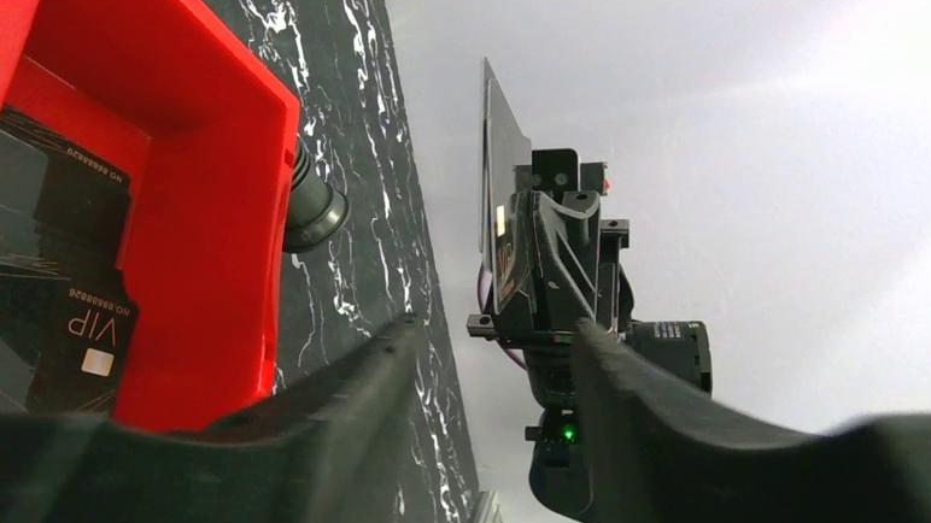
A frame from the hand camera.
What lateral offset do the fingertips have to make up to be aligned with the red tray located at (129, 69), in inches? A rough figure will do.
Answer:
6 inches left
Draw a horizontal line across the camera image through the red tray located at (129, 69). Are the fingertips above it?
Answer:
no
